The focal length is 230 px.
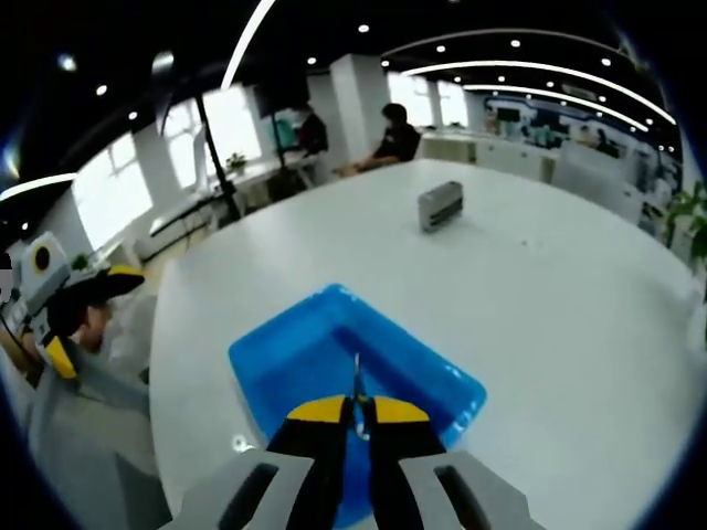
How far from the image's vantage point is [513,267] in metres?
0.278

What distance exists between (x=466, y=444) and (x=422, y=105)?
19.767ft

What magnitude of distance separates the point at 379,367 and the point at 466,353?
0.084m

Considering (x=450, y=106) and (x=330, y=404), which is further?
(x=450, y=106)

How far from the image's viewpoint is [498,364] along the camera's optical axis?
177mm

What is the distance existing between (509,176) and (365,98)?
3.282 meters

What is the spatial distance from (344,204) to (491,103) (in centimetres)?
611.4

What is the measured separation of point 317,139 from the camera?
6.385 ft

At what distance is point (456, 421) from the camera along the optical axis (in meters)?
0.108

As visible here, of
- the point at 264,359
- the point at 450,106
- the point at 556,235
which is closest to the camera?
the point at 264,359

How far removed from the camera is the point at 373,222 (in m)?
0.454

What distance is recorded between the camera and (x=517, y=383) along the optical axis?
0.157 m

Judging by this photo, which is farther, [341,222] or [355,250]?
[341,222]

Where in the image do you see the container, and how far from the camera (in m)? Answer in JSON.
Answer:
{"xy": [297, 354], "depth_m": 0.221}

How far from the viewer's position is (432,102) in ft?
13.828

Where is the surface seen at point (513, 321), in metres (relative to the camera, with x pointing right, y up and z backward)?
(0.169, -0.043, -0.210)

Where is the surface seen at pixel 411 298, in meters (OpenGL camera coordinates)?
(0.064, -0.019, -0.269)

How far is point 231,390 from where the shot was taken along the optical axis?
0.651 feet
